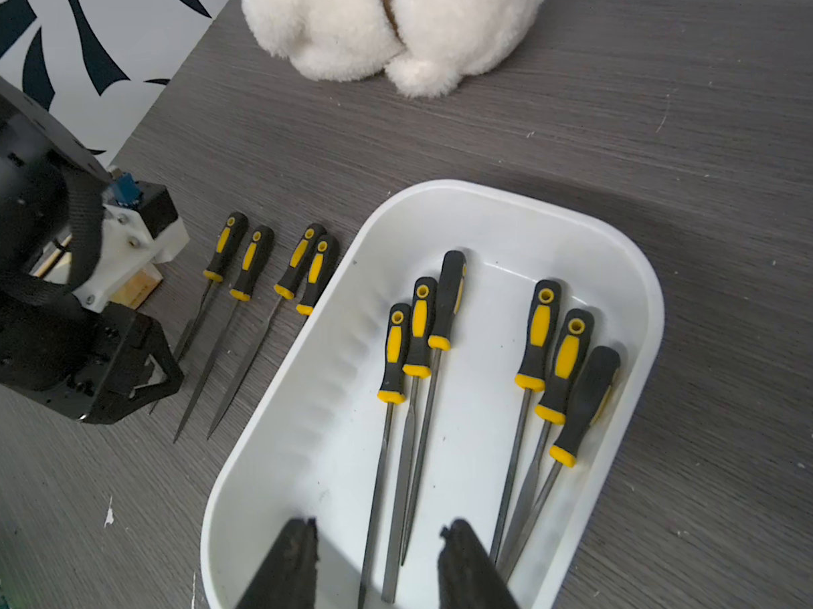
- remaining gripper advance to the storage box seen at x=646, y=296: 111 mm
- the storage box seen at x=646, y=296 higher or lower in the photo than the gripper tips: higher
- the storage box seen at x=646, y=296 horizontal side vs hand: right
